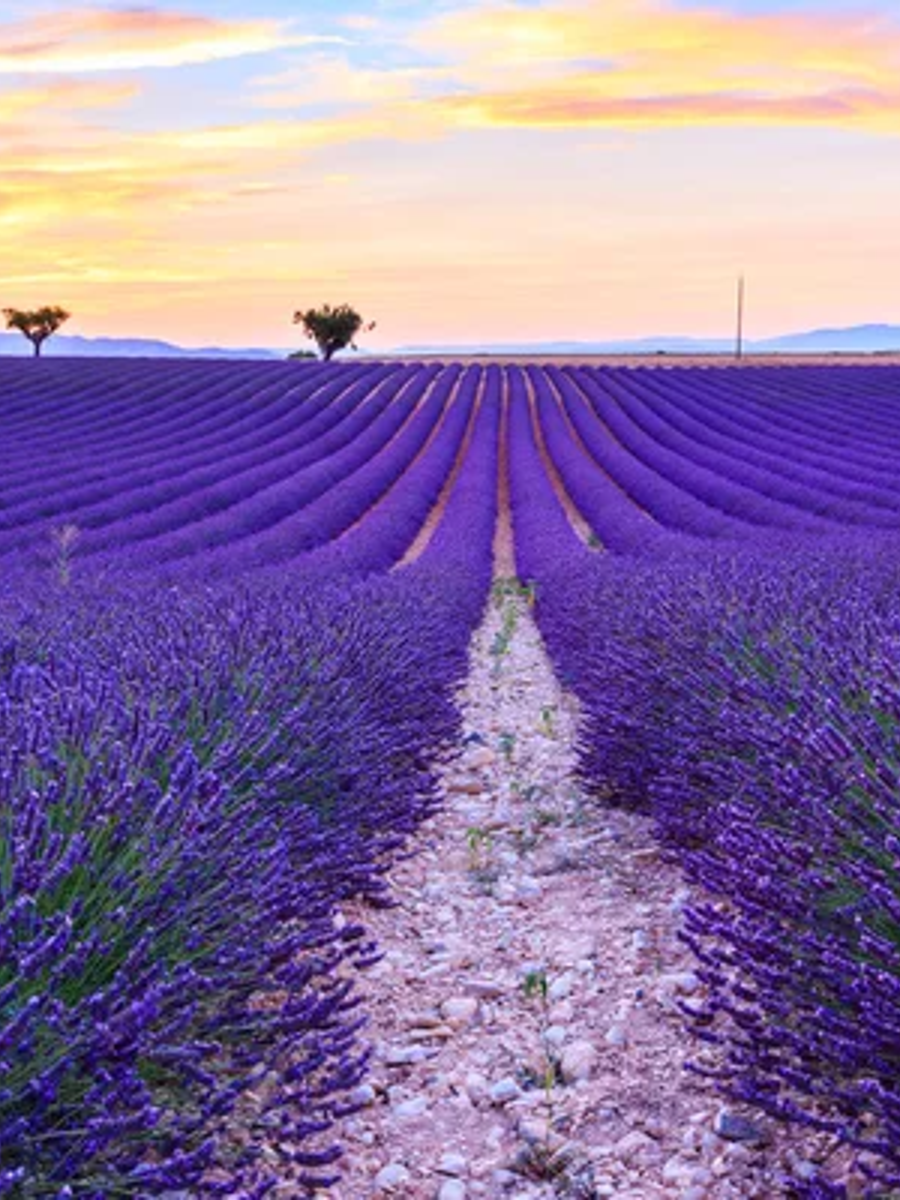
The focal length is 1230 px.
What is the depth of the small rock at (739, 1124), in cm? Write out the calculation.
Endpoints: (714, 1122), (771, 1132)
Actual span ≈ 12.0 cm
Apparent span = √((771 − 714)² + (1132 − 1122)²) = 58 px
Distance = focal length × actual span / apparent span = 1230 × 12.0 / 58 = 254.5 cm
